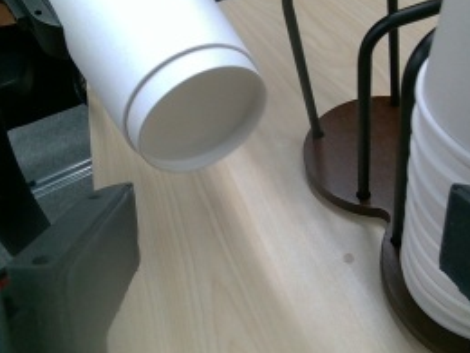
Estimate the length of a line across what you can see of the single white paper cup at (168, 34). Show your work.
Physical size ≈ 6.3 cm
Endpoints: (90, 86), (216, 4)
Size in pixels = √((216 − 90)² + (86 − 4)²) = 150 px
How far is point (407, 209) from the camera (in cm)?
17.7
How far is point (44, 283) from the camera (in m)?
0.06
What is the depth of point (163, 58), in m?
0.14
